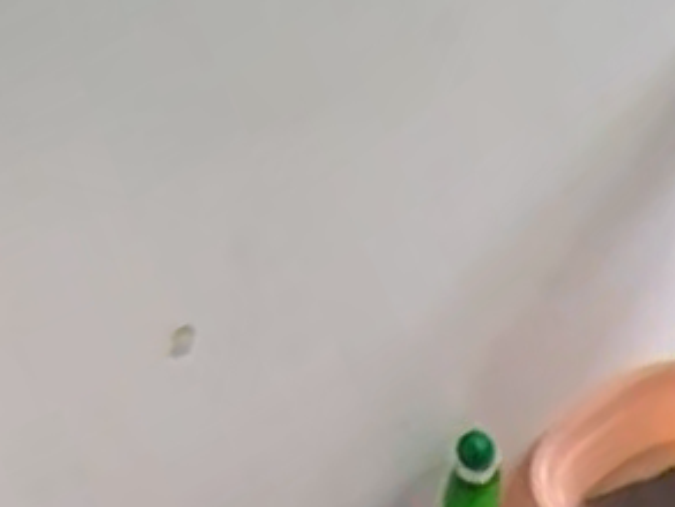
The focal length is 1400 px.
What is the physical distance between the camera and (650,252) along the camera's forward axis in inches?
53.14

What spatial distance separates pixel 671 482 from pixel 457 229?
1.558ft

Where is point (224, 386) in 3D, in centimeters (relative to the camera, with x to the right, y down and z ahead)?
(-7.5, 8.8, 95.1)

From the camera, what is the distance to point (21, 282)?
0.756 m

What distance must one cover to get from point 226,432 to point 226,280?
135 mm

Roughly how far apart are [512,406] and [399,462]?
16.1 cm

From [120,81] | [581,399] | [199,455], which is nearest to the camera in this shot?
[120,81]

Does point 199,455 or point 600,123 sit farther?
point 600,123

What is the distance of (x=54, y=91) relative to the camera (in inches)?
27.04

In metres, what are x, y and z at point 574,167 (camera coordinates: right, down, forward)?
(0.198, -0.072, 1.161)

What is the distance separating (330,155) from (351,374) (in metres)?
0.203

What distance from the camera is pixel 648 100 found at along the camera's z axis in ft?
3.973

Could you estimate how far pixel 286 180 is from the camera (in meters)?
0.889

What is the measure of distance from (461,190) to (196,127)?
293mm

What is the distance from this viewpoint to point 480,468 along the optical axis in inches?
44.25

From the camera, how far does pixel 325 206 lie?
93.2 cm

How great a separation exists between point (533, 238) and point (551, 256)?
0.152ft

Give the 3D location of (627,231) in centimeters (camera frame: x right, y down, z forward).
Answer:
(27.0, -2.0, 128.7)

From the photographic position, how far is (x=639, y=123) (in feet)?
3.981

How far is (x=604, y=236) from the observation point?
1255mm

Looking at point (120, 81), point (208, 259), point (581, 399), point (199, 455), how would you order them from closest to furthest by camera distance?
point (120, 81)
point (208, 259)
point (199, 455)
point (581, 399)

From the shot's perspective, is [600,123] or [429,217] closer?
[429,217]
